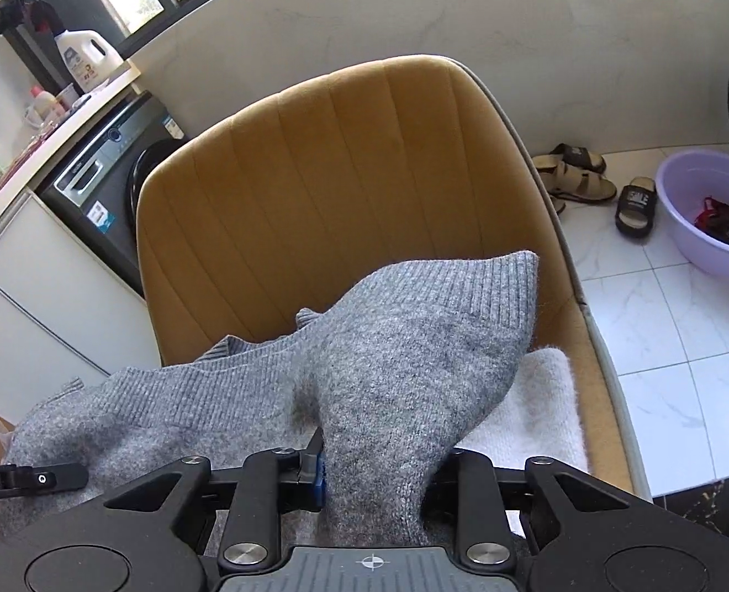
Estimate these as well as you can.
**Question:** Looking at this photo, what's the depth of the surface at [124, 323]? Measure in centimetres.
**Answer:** 101.7 cm

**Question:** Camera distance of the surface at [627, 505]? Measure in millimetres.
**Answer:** 60 mm

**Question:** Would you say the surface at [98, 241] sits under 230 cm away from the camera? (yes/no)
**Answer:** yes

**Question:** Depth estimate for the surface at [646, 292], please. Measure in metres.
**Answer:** 0.882 m

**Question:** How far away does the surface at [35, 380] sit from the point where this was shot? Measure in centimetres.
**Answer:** 71.6 cm

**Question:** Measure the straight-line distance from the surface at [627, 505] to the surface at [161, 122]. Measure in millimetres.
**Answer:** 1494 mm

